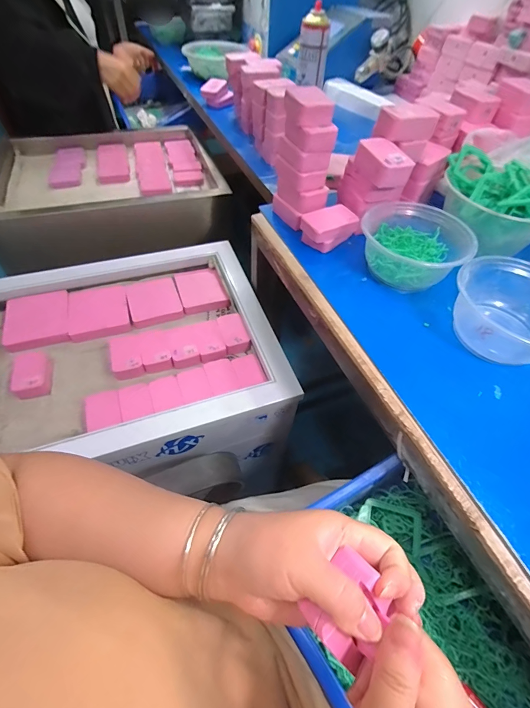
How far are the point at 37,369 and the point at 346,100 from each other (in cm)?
91.8

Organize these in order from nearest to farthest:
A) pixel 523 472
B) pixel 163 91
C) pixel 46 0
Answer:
pixel 523 472 < pixel 46 0 < pixel 163 91

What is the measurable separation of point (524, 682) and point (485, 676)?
33mm

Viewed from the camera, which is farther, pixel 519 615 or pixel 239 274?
pixel 239 274

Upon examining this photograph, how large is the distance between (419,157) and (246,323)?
14.26 inches

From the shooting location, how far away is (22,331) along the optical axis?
1.889 feet

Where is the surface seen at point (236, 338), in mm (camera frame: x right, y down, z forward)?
(-50, -28, 594)

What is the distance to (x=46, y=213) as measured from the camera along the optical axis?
0.68m

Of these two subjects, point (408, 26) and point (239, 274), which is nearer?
point (239, 274)

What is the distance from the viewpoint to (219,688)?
212mm

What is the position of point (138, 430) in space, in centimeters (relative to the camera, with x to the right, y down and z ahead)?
(-17.5, 10.6, 46.7)

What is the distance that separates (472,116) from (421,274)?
0.33 m

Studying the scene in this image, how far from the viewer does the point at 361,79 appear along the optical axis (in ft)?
2.82

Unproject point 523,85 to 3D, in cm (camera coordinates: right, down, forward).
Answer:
(38.7, -40.1, 50.6)

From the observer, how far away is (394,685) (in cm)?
16.2

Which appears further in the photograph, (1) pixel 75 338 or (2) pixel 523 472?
(1) pixel 75 338

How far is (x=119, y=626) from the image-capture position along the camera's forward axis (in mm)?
172

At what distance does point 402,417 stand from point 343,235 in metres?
0.28

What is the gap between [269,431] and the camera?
0.59 metres

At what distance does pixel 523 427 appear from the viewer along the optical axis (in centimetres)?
32.1

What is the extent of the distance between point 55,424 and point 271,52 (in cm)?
108.2

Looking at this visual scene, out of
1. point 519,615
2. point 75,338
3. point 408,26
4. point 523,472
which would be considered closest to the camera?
point 519,615

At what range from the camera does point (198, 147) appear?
905 millimetres
